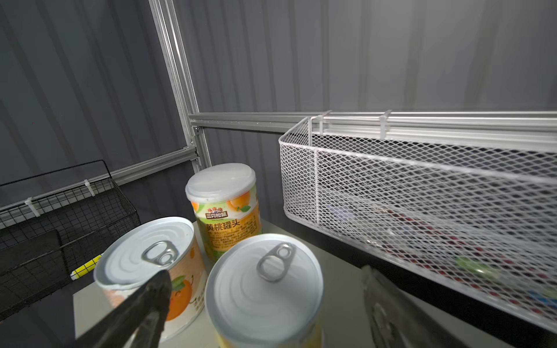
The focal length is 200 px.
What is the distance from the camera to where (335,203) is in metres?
0.220

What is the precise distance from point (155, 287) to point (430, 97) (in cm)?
31.0

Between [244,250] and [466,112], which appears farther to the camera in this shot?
[466,112]

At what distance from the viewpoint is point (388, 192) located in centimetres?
17.6

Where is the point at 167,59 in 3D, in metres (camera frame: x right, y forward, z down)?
(-0.273, 0.532, -0.280)

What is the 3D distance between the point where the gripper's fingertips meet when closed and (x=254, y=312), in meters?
0.029

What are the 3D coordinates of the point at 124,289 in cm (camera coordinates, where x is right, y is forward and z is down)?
(-9.9, 13.4, 7.7)

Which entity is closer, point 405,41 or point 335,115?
point 405,41

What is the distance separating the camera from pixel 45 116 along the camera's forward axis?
0.391 metres

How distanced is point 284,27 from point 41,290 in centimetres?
56.8

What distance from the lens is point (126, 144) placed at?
0.499 m

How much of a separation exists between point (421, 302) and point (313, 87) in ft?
0.944

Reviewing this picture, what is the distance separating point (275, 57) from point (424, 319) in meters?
0.377

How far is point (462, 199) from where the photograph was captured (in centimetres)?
14.7

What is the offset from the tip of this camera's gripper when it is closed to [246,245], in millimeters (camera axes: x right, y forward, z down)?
(-16, 61, 6)

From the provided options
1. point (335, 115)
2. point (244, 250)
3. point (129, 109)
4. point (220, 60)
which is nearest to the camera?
point (244, 250)

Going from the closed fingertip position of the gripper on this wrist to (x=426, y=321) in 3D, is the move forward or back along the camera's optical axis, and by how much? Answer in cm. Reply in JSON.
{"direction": "back", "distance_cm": 3.4}

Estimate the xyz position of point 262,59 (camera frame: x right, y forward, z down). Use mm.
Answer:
(-11, 373, -197)

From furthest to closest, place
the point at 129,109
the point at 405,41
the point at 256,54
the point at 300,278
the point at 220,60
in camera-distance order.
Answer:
the point at 129,109, the point at 220,60, the point at 256,54, the point at 405,41, the point at 300,278

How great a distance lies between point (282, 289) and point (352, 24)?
0.304 meters

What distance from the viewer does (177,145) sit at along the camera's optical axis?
0.595 meters

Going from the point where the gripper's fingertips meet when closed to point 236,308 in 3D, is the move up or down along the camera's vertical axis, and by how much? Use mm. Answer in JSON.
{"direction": "down", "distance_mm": 24}

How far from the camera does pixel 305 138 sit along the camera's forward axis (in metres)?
0.317

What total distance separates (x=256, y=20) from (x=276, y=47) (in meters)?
0.063

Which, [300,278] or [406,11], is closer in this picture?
[300,278]

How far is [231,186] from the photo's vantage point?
19.1 cm

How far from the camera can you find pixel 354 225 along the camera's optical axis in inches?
8.35
